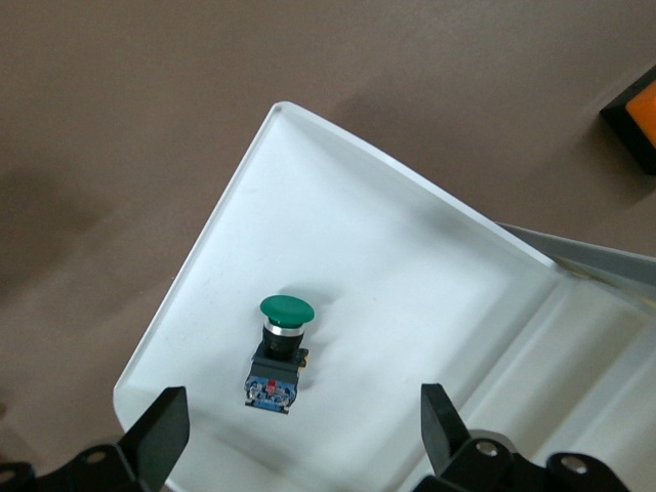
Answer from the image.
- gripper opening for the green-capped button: 3.6 centimetres
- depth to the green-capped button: 27.6 centimetres
